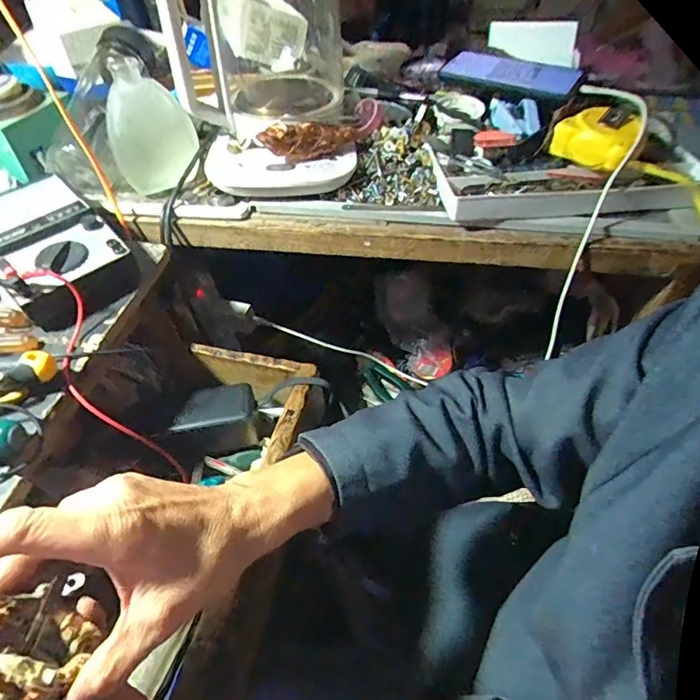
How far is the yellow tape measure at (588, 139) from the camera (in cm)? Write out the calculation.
Edges: (554, 126), (631, 147)
Actual size ≈ 8.3 cm
Apparent size = √((631 - 554)² + (147 - 126)²) = 80 px
Focal length ≈ 490 px
Distance = focal length · actual size / apparent size = 490 · 8.3 / 80 = 50.8 cm
